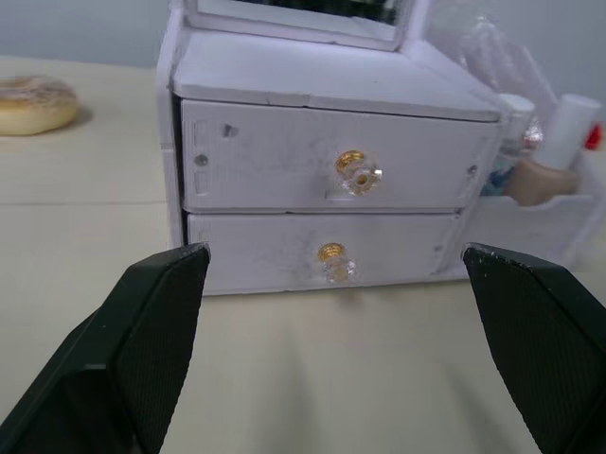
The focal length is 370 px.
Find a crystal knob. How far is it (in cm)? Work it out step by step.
Position in the image: (361, 174)
Opposite edges: (340, 155), (372, 187)
Apparent size = √((372 − 340)² + (187 − 155)²) = 45 px
True size ≈ 2.1 cm
Depth = focal length × true size / apparent size = 370 × 2.1 / 45 = 17.3 cm
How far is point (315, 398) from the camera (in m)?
0.18
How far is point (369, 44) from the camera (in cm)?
29.0
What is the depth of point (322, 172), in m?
0.18
